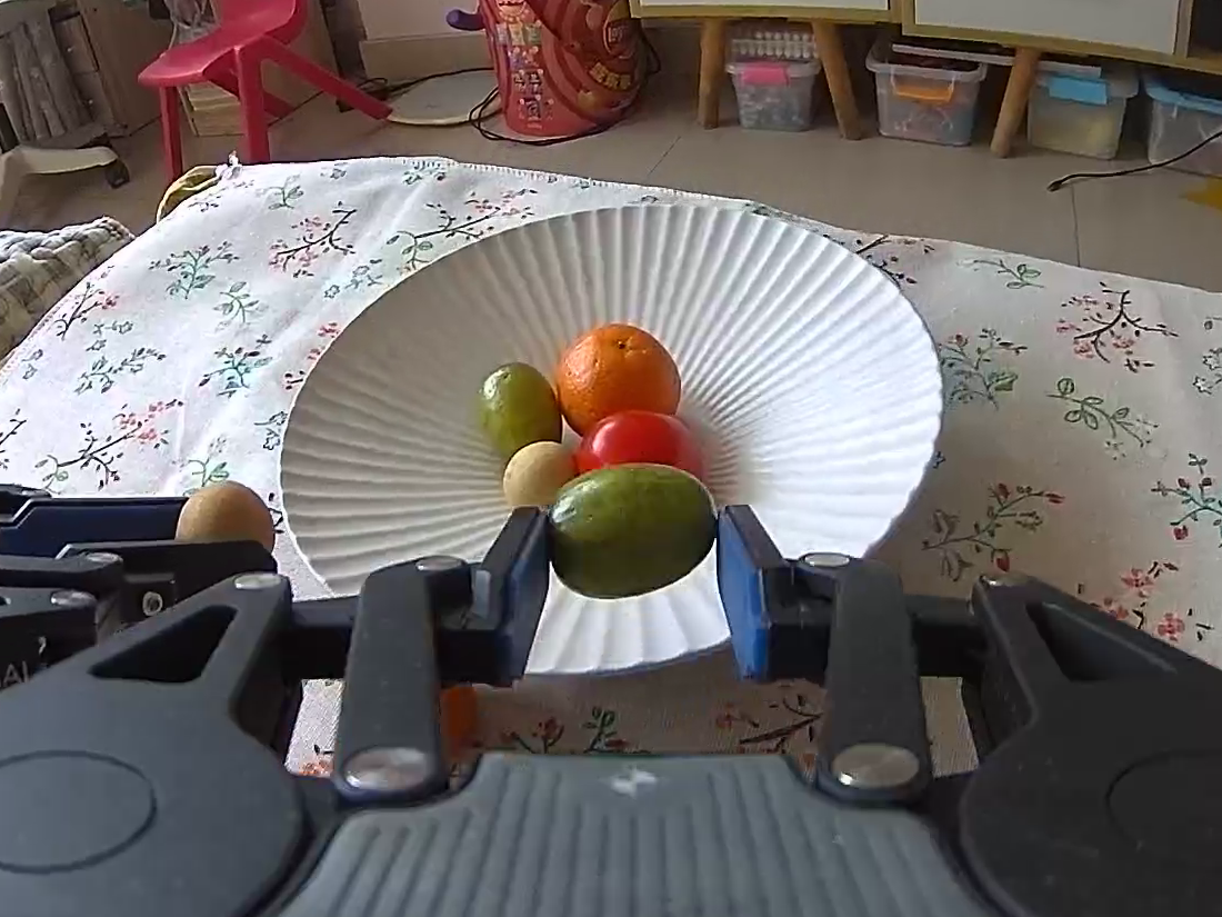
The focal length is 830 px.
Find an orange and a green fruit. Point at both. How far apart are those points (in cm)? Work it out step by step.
Orange: pixel (614, 369), depth ≈ 26.9 cm
Green fruit: pixel (633, 525), depth ≈ 13.7 cm
Difference in the image plane ≈ 2.2 cm
Depth difference = 26.9 − 13.7 = 13.2 cm
Distance = √(difference in the image plane² + depth difference²) = √(2.2² + 13.2²) = 13.4 cm
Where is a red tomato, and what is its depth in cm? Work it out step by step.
Location: (633, 435)
Edges: (583, 439), (696, 446)
Size in pixels = √((696 − 583)² + (446 − 439)²) = 113 px
Real size ≈ 3.4 cm
Depth = focal length × real size / size in pixels = 830 × 3.4 / 113 = 25.0 cm
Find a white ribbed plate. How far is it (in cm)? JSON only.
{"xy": [800, 349], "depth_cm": 28.6}
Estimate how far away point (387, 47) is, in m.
1.69
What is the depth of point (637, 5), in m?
1.15
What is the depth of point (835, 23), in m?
1.06
